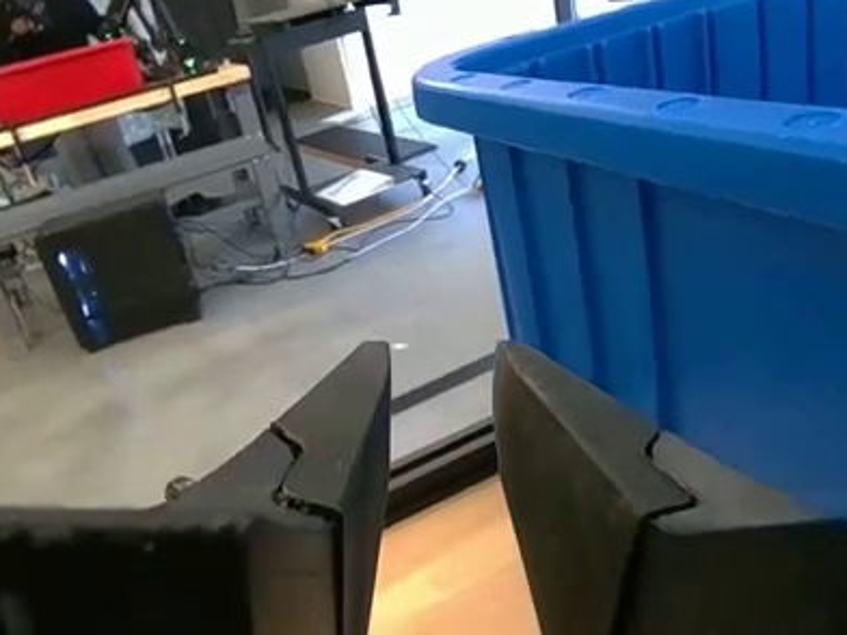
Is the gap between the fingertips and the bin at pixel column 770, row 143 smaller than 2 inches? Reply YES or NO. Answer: NO
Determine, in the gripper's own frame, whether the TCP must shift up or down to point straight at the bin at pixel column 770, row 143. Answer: up
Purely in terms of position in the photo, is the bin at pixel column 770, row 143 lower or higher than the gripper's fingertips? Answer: higher
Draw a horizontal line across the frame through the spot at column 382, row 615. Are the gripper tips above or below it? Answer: above
